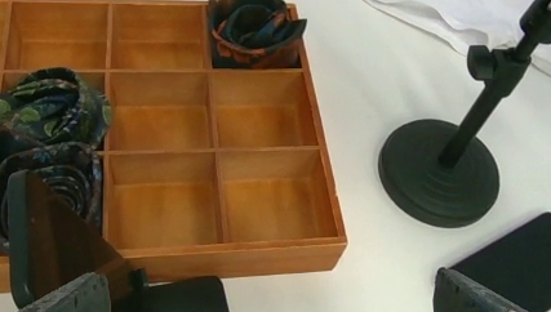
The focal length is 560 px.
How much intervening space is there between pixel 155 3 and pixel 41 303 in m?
0.45

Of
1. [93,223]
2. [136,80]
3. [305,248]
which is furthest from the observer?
[136,80]

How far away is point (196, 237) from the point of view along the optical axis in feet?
1.44

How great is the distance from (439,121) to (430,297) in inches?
6.91

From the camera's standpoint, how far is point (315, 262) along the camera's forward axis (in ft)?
1.40

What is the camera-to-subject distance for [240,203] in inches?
18.30

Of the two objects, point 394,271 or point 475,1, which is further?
point 475,1

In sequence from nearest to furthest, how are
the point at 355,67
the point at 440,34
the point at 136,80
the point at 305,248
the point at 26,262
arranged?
the point at 26,262 < the point at 305,248 < the point at 136,80 < the point at 355,67 < the point at 440,34

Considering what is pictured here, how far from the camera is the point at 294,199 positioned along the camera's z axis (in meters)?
0.47

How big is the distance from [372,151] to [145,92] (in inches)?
8.34

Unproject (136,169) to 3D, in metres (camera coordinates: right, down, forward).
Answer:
(-0.111, 0.012, 0.445)

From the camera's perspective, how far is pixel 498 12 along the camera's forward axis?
65.4cm

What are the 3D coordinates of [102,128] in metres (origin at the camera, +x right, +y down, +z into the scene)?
(-0.131, -0.020, 0.428)

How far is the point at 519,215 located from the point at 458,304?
0.42 meters

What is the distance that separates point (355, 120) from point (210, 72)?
0.484ft

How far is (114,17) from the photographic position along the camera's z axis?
1.702 feet

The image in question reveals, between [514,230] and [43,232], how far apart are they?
0.40 metres

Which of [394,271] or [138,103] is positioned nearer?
[394,271]

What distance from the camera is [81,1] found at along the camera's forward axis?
517mm

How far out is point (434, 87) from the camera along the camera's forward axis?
0.58 meters

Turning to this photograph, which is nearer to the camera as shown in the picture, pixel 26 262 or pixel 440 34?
pixel 26 262

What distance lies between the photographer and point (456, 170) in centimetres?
49.9

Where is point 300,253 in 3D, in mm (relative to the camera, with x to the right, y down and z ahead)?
(18, 73, 410)
